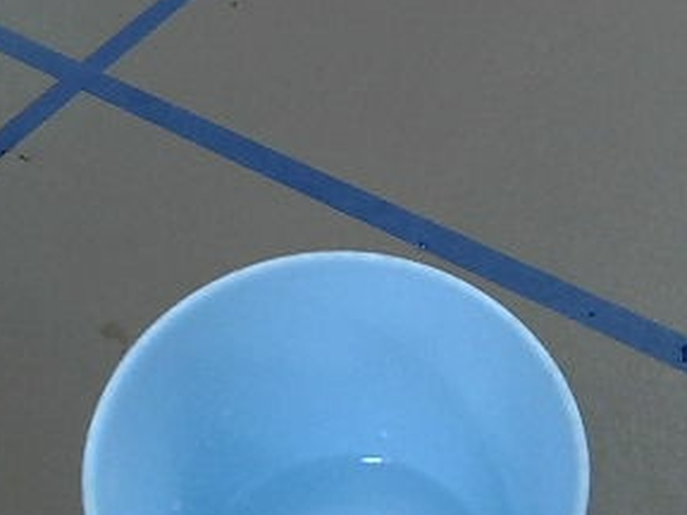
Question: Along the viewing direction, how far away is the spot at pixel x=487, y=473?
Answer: Roughly 21.7 cm.

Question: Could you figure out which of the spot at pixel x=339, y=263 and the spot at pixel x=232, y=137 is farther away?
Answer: The spot at pixel x=232, y=137.

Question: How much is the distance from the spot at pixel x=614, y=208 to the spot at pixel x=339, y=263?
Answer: Roughly 14.1 cm.

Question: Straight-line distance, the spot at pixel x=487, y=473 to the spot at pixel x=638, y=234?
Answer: Roughly 11.3 cm.

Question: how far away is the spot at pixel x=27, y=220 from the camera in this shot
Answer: Roughly 32.0 cm.

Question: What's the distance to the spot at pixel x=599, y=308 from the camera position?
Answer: Roughly 28.9 cm.

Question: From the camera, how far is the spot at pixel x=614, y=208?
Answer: Roughly 31.2 cm.

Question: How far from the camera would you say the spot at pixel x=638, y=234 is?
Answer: Roughly 30.5 cm.

